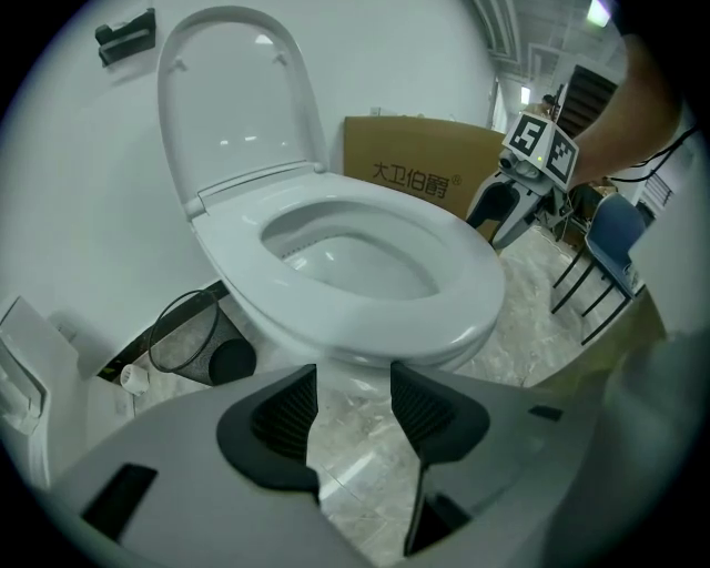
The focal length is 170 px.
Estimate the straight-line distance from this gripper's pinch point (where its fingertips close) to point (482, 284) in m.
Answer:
0.127

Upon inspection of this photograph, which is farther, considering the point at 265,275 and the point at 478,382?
the point at 265,275

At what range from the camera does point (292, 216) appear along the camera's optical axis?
335 mm

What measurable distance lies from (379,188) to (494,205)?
23.6 cm

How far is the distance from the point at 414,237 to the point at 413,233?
0.014 meters

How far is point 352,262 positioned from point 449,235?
0.976 ft

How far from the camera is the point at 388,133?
20.84 inches

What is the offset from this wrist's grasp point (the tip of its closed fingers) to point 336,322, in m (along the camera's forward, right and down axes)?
(0.001, -0.020, -0.028)

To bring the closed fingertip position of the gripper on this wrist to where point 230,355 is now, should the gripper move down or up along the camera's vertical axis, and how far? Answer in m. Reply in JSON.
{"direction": "down", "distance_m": 0.204}

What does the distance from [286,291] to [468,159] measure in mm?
644

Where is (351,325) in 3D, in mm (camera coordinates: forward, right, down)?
(110, -2, 27)

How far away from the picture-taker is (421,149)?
0.487 m

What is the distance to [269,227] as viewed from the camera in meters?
0.281

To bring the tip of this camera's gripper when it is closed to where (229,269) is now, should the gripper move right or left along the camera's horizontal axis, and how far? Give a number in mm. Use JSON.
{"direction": "left", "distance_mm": 132}

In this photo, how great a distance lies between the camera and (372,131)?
0.566 metres

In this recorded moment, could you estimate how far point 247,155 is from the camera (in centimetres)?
30.8

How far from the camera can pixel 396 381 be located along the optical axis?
8.6cm

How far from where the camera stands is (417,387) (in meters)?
0.067

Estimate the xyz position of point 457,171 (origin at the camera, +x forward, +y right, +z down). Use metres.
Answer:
(0.447, 0.345, -0.381)

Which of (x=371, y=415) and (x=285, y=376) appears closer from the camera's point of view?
(x=285, y=376)

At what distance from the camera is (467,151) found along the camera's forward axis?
1.273 feet

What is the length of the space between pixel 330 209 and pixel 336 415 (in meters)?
0.568

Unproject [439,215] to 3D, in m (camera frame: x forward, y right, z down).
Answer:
(0.225, 0.127, -0.103)

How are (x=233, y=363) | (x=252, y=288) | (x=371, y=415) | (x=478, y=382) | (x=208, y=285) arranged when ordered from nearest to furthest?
(x=478, y=382)
(x=252, y=288)
(x=371, y=415)
(x=233, y=363)
(x=208, y=285)

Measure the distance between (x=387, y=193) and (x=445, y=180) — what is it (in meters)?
0.346

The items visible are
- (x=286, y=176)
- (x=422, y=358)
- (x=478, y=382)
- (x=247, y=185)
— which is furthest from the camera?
(x=286, y=176)

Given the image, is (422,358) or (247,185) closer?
(422,358)
